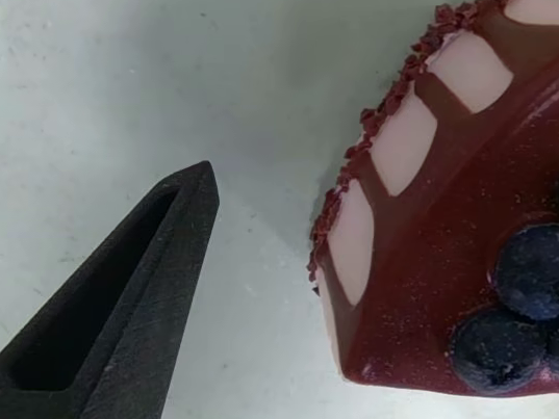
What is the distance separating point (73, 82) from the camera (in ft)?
0.442

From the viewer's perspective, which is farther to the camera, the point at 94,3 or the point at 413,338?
the point at 94,3

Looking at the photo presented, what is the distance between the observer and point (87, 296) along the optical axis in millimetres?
93

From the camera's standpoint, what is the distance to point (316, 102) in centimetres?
13.6

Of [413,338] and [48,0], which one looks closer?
[413,338]

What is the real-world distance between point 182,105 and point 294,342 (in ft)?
0.192

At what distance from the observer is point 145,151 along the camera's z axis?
0.459 ft

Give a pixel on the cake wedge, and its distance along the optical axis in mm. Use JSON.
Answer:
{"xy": [522, 224], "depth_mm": 99}

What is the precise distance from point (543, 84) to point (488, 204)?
0.019 meters

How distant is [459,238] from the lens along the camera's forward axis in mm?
100

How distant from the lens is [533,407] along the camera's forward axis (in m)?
0.165

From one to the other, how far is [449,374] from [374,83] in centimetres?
5.9

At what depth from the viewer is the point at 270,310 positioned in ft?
0.503

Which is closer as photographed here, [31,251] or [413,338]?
[413,338]

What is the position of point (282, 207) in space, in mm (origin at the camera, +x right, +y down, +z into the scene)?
(1, 0, 144)

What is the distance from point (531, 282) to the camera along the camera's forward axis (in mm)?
96

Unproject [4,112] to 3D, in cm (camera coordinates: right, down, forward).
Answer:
(-5.0, -1.8, 13.7)

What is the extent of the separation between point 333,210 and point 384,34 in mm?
36
